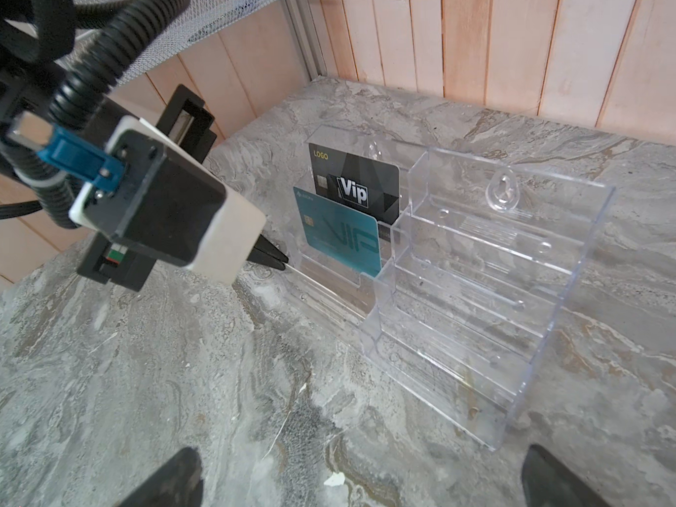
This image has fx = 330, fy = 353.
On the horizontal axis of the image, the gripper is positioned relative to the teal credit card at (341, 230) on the right.
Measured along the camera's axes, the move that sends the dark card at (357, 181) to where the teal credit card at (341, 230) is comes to 1 centimetre to the left, 3 centimetres down and 1 centimetre forward.
